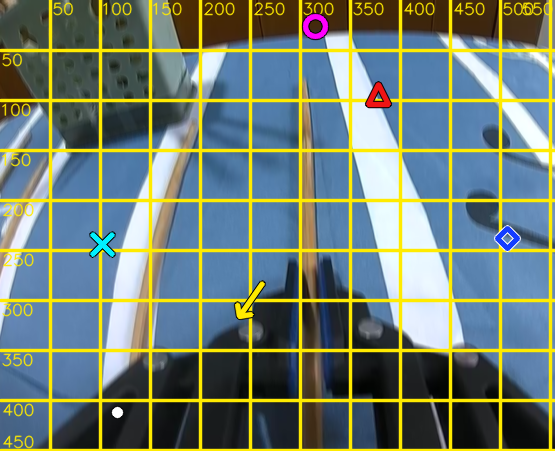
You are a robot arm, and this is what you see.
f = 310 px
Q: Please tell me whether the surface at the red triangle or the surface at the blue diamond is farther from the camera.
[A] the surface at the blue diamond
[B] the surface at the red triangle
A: B
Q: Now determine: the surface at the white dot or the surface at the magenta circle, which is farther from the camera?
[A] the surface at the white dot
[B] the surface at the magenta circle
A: B
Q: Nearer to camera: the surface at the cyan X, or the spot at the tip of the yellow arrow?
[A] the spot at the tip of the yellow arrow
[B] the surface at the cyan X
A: A
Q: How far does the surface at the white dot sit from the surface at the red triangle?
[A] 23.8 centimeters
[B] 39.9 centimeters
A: A
